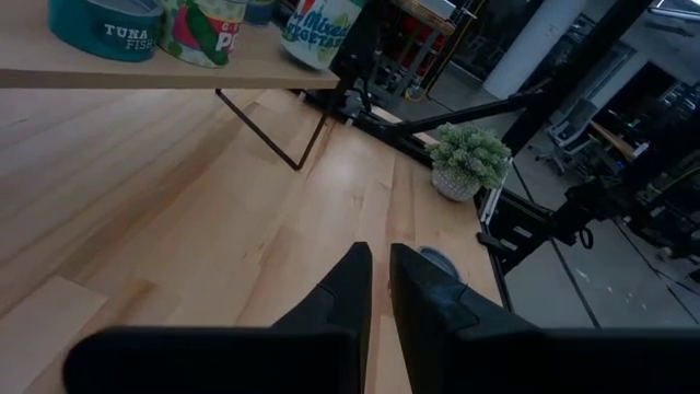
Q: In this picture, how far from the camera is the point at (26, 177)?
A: ~305 millimetres.
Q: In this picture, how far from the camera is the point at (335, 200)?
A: ~506 millimetres.
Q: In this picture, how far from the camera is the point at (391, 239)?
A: ~503 millimetres.
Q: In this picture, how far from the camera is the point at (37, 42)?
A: ~216 millimetres.
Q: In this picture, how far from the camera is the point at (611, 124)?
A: ~4173 millimetres.
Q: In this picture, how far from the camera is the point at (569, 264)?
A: ~2738 millimetres.
